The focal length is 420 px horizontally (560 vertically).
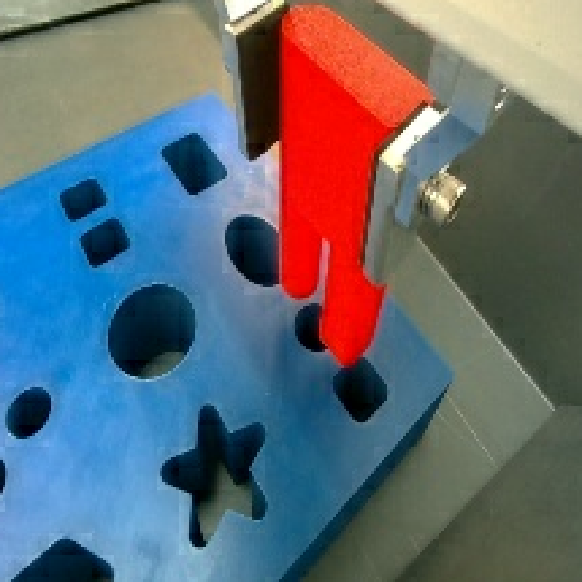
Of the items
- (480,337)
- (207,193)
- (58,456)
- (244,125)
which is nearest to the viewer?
(244,125)

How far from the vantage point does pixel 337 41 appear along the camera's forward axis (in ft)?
0.39

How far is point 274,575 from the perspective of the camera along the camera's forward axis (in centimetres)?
16.4

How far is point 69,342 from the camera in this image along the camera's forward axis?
20.7 cm

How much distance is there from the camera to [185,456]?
18.7 centimetres

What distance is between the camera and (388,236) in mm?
114

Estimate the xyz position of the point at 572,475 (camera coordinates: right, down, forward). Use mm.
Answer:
(141, 69, 208)

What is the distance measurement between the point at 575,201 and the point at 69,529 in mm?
278

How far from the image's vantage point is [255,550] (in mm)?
168

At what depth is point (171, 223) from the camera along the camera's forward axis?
0.25m

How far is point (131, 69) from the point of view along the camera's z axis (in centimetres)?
40.9

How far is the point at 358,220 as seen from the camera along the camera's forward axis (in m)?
0.12

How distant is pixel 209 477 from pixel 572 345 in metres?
0.22

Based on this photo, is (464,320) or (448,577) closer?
(448,577)

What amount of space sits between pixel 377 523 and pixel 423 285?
132mm

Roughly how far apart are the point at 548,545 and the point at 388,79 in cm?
16.9

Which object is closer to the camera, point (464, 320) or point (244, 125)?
point (244, 125)

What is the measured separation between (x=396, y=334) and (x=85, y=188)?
0.20m

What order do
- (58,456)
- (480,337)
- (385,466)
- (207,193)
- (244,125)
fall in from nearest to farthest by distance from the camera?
(244,125) → (58,456) → (385,466) → (207,193) → (480,337)

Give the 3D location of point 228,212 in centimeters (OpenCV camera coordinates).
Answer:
(-3.7, -3.6, 25.4)

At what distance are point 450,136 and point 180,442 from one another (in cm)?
14.7

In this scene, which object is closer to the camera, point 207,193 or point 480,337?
point 207,193

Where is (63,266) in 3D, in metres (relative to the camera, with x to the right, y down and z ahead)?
(-0.122, -0.010, 0.228)
